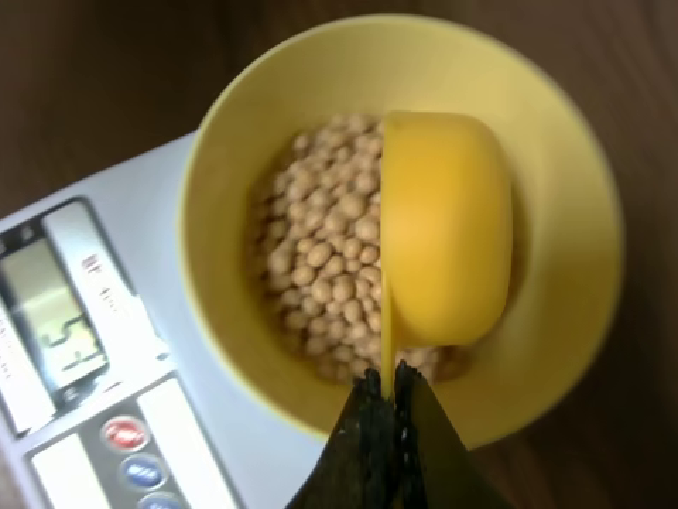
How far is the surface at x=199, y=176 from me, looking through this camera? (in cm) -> 12.0
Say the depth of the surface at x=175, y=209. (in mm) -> 176
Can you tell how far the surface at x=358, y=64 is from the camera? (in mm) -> 139
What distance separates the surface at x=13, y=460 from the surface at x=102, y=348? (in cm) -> 4.5
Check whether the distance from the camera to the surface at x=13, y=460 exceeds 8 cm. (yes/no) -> yes
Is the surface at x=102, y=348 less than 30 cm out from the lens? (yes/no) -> yes
